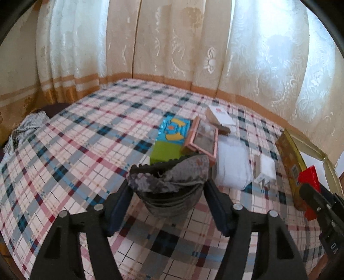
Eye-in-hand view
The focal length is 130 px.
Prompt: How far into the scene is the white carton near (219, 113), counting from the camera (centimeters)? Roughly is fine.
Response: 26

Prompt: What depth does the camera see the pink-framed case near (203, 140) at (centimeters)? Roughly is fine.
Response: 16

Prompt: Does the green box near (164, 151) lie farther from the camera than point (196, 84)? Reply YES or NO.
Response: NO

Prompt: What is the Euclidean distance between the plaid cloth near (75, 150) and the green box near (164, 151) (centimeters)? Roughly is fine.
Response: 15

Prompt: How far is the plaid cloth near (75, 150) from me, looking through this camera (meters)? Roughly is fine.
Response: 0.17

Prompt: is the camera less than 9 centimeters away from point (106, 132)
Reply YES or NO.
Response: NO

